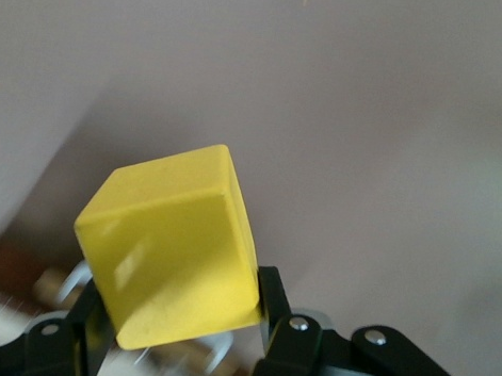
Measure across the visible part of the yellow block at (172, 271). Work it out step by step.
Real span: about 7.1 cm
Opposite edges: (146, 162), (189, 338)
Apparent span = sqrt((189 - 146)^2 + (338 - 162)^2) = 181 px
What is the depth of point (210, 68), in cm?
46.1
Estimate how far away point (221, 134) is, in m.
0.483
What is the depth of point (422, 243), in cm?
56.4
